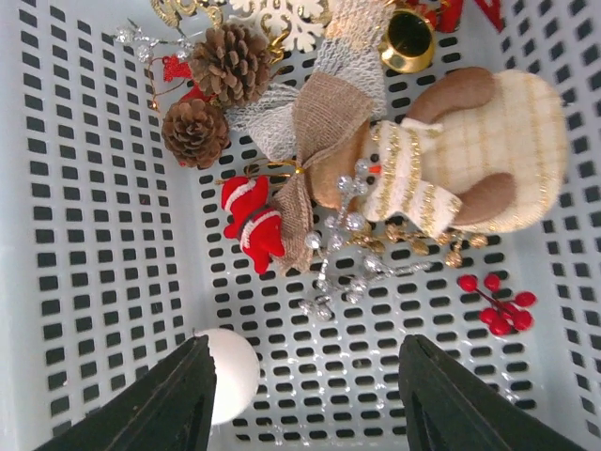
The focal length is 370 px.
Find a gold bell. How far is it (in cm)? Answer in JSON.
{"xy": [408, 46], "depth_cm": 19.8}
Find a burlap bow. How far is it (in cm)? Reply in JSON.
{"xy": [331, 108], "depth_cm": 19.3}
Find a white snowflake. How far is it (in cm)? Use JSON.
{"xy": [297, 16], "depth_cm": 21.1}
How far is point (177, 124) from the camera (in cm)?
19.0
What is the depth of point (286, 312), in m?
0.218
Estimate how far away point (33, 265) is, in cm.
15.6
